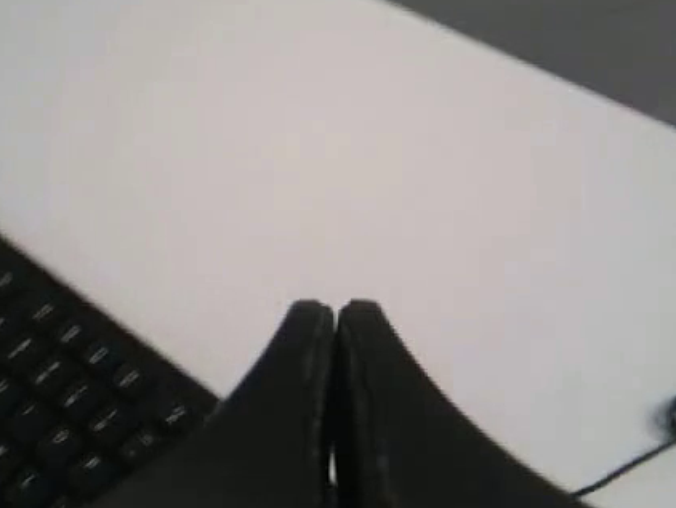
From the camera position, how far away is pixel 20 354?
0.363 m

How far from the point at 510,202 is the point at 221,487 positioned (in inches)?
18.03

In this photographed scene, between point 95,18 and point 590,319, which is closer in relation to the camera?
point 590,319

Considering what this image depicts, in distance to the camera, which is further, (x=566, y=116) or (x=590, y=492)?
(x=566, y=116)

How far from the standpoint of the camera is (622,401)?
42.2cm

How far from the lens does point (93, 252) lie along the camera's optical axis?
43.3 cm

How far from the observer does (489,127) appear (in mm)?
554

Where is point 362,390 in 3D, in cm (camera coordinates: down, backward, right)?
(1.5, -9.0, 0.3)

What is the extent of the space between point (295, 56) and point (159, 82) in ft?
0.343

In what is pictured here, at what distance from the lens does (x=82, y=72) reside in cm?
53.0

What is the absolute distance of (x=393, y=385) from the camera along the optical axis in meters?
0.090

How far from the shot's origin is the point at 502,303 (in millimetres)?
452

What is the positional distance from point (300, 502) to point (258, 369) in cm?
3.0

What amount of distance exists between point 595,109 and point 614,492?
0.985ft

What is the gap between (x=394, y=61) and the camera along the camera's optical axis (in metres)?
0.589

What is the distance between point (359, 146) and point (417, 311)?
134 millimetres

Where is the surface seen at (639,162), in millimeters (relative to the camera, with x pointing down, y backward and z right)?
(-64, -552, 210)

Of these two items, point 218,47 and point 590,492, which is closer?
point 590,492

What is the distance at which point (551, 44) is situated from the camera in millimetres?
1037

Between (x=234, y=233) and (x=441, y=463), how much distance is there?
39.1cm

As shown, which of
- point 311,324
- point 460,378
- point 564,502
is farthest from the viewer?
point 460,378

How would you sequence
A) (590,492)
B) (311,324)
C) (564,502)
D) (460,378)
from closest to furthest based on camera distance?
(564,502) → (311,324) → (590,492) → (460,378)

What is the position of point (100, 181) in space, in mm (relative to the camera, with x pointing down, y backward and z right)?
(-43, -467, -142)
